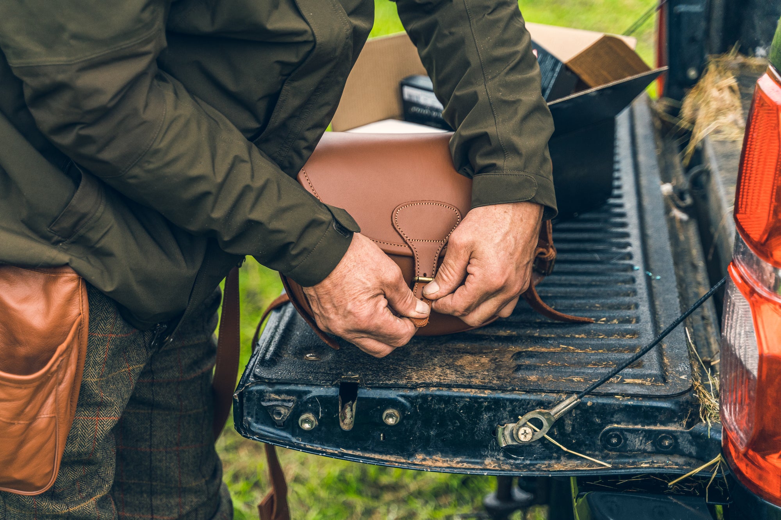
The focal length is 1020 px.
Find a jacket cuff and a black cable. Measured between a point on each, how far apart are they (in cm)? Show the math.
Jacket cuff: at (514, 190), depth ≈ 125.7 cm
Black cable: at (654, 342), depth ≈ 116.8 cm
Gap across the image ≈ 23.3 cm
Depth gap = 125.7 − 116.8 = 8.9 cm
Distance = √(gap across the image² + depth gap²) = √(23.3² + 8.9²) = 24.9 cm
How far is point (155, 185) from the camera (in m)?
1.11
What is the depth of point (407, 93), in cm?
184.1
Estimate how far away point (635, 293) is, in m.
1.42
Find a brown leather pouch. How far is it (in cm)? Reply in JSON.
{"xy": [403, 209], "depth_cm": 127.9}
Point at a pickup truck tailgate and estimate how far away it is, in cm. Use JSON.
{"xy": [510, 362], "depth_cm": 128.8}
